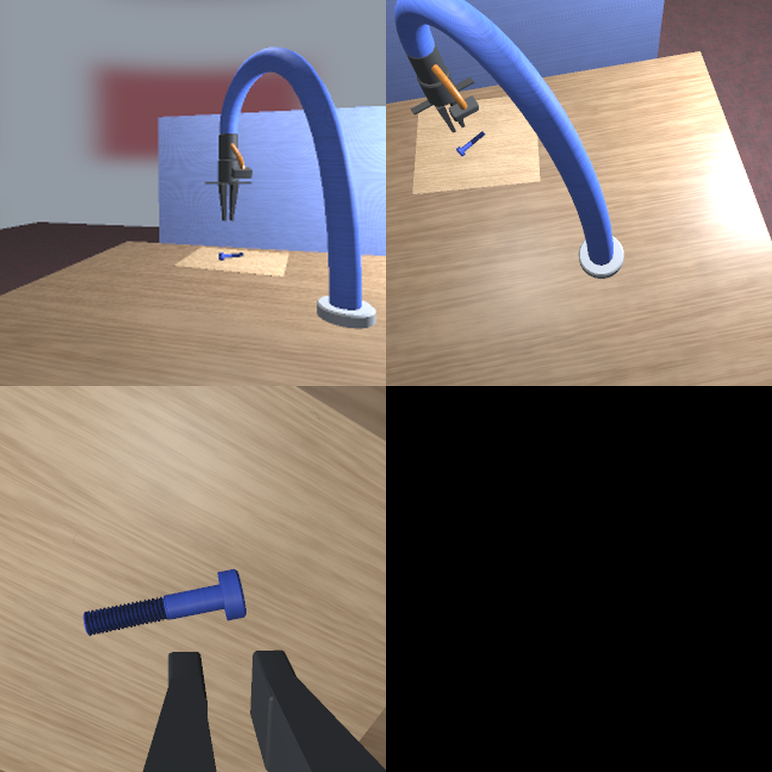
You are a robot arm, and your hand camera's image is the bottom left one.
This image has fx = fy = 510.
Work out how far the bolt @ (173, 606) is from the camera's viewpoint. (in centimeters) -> 23.1 cm
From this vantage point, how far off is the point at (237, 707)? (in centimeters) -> 27.0 cm
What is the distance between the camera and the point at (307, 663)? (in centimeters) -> 26.3 cm
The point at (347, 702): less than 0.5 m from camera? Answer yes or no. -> yes
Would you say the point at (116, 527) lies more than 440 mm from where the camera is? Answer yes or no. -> no
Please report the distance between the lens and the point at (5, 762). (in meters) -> 0.276 m
